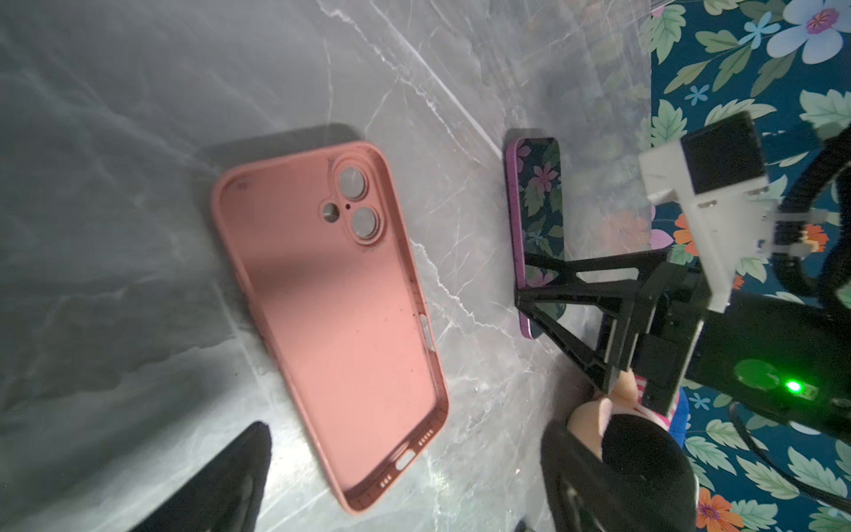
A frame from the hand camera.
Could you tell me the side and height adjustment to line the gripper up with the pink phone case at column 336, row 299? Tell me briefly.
Adjust 1.3 inches left and 0.6 inches up.
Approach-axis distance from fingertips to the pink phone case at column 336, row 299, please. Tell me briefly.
2.2 inches or so.
